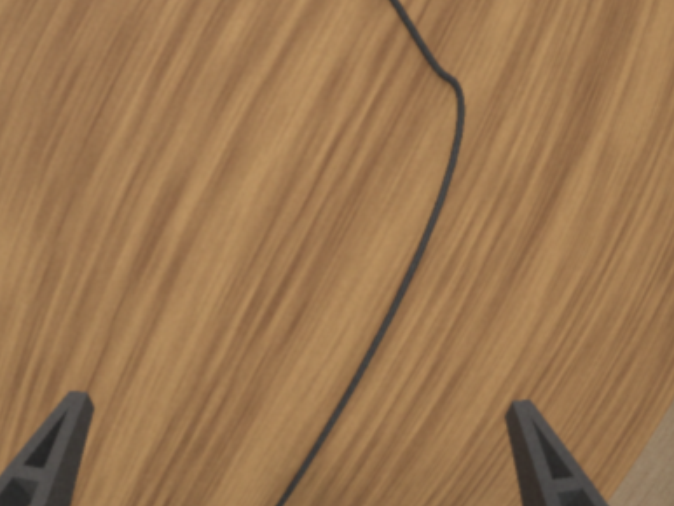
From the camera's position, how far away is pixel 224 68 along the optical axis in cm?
18.0

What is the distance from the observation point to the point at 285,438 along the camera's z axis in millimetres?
230

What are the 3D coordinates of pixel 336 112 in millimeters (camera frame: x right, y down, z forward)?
(0, -54, 197)

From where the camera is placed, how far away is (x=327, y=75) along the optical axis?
0.193 m

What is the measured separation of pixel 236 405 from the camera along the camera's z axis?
218mm

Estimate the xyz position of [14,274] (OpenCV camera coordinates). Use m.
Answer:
(-0.121, 0.009, 0.174)

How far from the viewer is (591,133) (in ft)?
0.790

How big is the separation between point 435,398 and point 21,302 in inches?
7.54

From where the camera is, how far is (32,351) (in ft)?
0.601

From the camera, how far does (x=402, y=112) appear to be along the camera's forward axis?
206 mm

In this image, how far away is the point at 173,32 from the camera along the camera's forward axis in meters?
0.170

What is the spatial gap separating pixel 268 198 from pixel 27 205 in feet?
0.299

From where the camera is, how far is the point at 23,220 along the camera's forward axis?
17.0 centimetres

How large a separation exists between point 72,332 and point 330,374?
0.110 meters

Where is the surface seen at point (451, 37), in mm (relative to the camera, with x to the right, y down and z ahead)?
(49, -89, 204)
